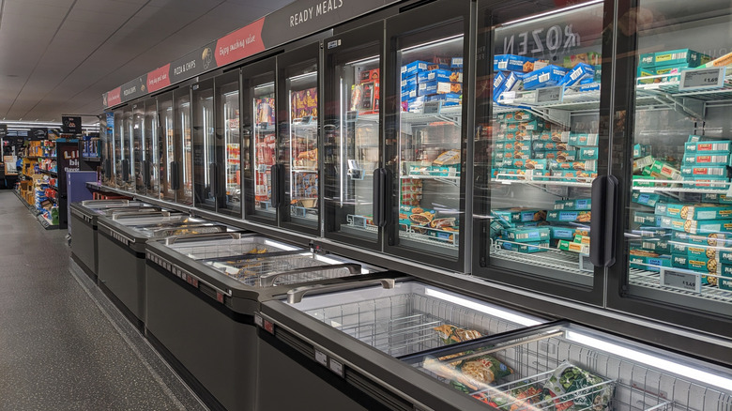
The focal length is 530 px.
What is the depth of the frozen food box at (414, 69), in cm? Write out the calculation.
Edge pixels: (401, 75), (433, 63)
Real size ≈ 16.7 cm
Size in the image = √((433 − 401)² + (75 − 63)²) = 34 px
Depth = focal length × real size ÷ size in the image = 530 × 16.7 ÷ 34 = 260.3 cm
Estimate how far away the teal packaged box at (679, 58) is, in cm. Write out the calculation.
Edge pixels: (638, 57), (711, 58)
Real size ≈ 22.0 cm
Size in the image = √((711 − 638)² + (58 − 57)²) = 73 px
Depth = focal length × real size ÷ size in the image = 530 × 22.0 ÷ 73 = 159.7 cm
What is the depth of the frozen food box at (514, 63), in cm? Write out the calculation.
Edge pixels: (493, 62), (534, 64)
Real size ≈ 15.7 cm
Size in the image = √((534 − 493)² + (64 − 62)²) = 41 px
Depth = focal length × real size ÷ size in the image = 530 × 15.7 ÷ 41 = 203.0 cm
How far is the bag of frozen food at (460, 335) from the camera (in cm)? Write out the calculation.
Edge pixels: (437, 334), (482, 334)
Real size ≈ 19.4 cm
Size in the image = 482 − 437 = 45 px
Depth = focal length × real size ÷ size in the image = 530 × 19.4 ÷ 45 = 228.5 cm
